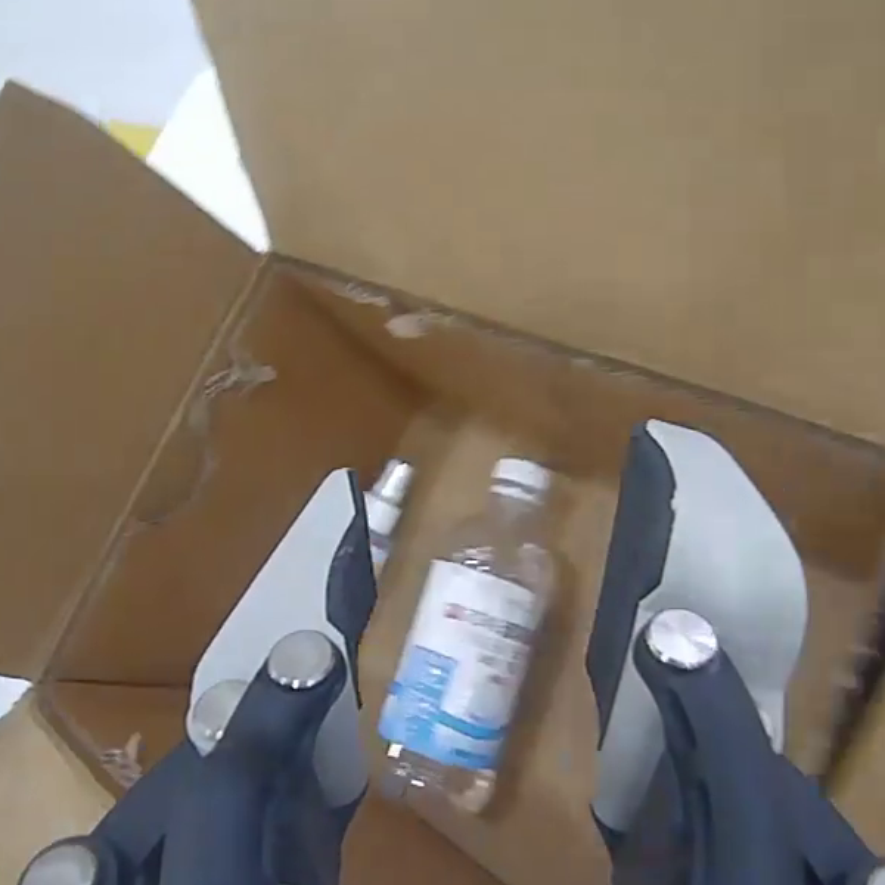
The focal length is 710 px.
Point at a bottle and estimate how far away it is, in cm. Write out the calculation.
Location: (447, 711)
Opposite edges: (426, 789), (522, 459)
Size in pixels = sqrt((522 - 426)**2 + (789 - 459)**2) = 344 px
Actual size ~ 17.8 cm
Depth = focal length * actual size / size in pixels = 710 * 17.8 / 344 = 36.7 cm
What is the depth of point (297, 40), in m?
0.24
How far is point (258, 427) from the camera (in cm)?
36.8
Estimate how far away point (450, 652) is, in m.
0.34
